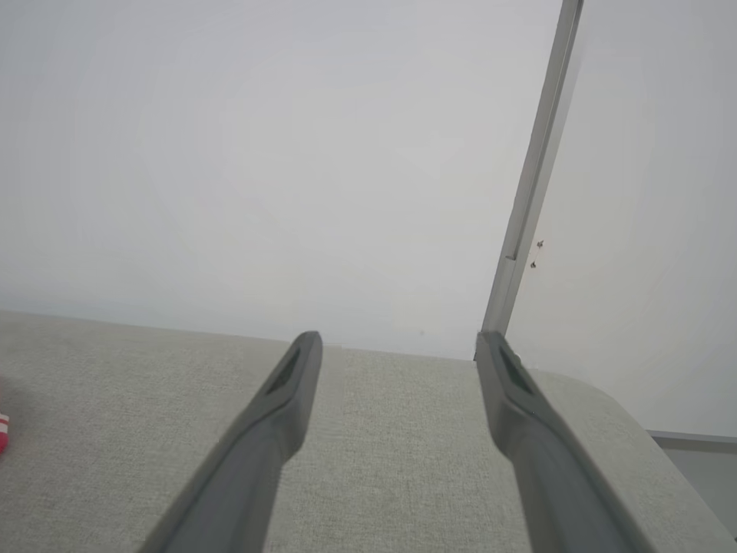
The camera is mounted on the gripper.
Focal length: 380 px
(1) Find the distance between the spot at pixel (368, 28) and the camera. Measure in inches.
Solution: Approximately 18.5 inches.
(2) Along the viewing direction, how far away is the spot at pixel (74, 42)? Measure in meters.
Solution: Approximately 0.481 meters.
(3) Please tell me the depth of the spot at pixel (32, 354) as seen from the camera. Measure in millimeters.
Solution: Approximately 391 millimeters.
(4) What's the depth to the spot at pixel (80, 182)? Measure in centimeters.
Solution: Approximately 54.9 centimeters.
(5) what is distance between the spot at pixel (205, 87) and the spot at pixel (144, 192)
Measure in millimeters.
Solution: Approximately 175 millimeters.
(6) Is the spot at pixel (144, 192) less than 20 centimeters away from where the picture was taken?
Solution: No.
